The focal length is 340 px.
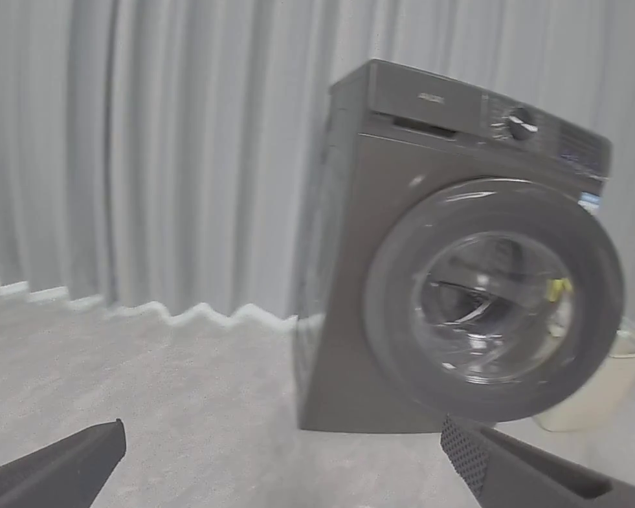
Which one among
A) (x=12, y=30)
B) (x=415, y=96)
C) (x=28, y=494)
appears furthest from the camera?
(x=12, y=30)

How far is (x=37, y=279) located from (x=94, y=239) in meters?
0.329

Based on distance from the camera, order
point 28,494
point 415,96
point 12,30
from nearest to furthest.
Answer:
1. point 28,494
2. point 415,96
3. point 12,30

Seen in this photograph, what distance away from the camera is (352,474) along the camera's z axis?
0.711m

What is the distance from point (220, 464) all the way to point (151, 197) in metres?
0.839

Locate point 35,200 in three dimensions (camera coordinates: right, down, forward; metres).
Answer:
(-0.985, -0.193, 0.933)

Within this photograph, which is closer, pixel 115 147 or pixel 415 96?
pixel 415 96

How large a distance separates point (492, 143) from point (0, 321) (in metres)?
1.541

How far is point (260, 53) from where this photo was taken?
0.918 metres

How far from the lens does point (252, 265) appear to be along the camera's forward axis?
118.2 cm

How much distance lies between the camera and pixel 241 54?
2.907 feet

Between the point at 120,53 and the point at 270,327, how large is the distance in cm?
105.5

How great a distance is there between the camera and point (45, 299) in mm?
1055

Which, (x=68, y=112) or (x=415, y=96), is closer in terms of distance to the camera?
(x=415, y=96)

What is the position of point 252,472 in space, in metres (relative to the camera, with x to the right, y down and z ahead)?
(-0.137, 0.495, 0.668)

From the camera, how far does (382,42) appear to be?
3.041ft

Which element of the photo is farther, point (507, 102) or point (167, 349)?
point (167, 349)

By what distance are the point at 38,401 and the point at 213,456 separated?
499 mm

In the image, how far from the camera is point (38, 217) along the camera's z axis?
957 mm

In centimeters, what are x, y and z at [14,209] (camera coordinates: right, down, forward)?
(-108.3, -16.7, 91.6)

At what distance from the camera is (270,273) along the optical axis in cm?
118.6

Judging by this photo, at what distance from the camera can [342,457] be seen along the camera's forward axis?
0.757 meters

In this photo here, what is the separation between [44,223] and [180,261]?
540 millimetres
